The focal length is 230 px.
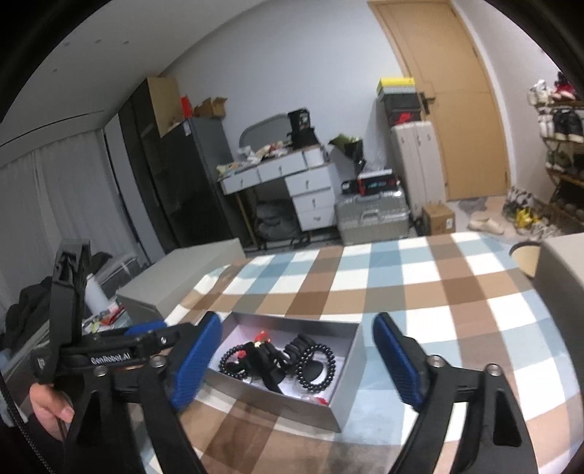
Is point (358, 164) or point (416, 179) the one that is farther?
point (358, 164)

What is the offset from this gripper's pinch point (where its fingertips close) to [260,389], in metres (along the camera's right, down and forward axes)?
(-0.033, 0.079, 0.035)

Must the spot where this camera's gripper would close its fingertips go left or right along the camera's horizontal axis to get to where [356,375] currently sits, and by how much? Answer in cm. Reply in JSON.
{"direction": "right", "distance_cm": 5.4}

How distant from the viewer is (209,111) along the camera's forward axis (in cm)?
182.3

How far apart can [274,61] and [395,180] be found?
5.380ft

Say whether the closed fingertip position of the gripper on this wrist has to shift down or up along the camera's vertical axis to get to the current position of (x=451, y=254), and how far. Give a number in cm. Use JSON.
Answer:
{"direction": "up", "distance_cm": 3.5}

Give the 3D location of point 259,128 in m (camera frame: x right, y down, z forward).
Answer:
(-0.371, -1.187, 1.879)

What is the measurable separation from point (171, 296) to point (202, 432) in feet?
1.19

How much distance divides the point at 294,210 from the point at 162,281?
1.54 m

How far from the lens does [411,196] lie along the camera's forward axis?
53.70 inches

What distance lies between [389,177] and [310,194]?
637 mm

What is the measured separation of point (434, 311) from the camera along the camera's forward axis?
256 millimetres

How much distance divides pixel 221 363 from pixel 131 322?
29.79 inches

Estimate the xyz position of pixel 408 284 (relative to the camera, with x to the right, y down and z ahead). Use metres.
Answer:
(0.176, 0.050, 0.325)

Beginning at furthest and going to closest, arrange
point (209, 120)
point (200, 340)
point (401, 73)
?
point (209, 120)
point (401, 73)
point (200, 340)

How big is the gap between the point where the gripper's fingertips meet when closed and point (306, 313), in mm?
227

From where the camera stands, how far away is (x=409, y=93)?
112.6 centimetres

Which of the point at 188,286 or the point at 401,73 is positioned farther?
the point at 401,73

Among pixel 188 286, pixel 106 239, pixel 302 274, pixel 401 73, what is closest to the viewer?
pixel 302 274

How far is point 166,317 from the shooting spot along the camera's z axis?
450 millimetres

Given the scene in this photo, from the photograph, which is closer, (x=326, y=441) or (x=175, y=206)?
(x=326, y=441)

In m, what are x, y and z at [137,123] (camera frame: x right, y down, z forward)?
(-1.894, -1.539, 1.806)

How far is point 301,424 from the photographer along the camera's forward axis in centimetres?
17.7

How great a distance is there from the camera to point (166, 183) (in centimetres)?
205.7

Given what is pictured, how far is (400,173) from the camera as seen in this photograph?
147.1 centimetres

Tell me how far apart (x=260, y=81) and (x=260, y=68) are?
0.15 m

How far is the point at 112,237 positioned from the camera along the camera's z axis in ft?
7.87
